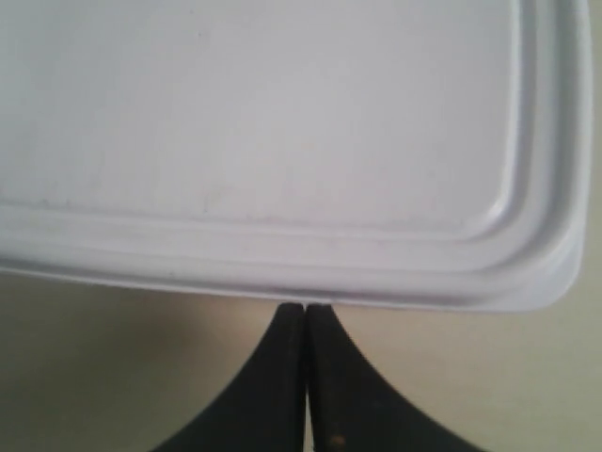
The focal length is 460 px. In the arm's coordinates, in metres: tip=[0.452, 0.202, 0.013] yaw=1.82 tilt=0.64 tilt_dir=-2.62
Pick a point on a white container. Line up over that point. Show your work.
White container: at (374, 153)
Spot straight below the gripper: (319, 337)
Gap right in the picture ≈ 0.019 m
Gap up in the picture ≈ 0.061 m
Picture right, in the arm's axes = (cos(yaw), sin(yaw)) = (cos(1.82), sin(1.82)) = (-0.247, 0.969)
Picture up, in the arm's axes = (-sin(yaw), cos(yaw)) = (-0.969, -0.247)
Move = gap right × picture right + gap up × picture up = 0.019 × (-0.247, 0.969) + 0.061 × (-0.969, -0.247) = (-0.064, 0.003) m
Target = tip + move = (0.452, 0.202) + (-0.064, 0.003) = (0.388, 0.205) m
Distance to move = √((-0.064)² + 0.003²) = 0.064 m
Lined up to begin with (within 0.02 m)? 0.064 ≥ 0.02, so no
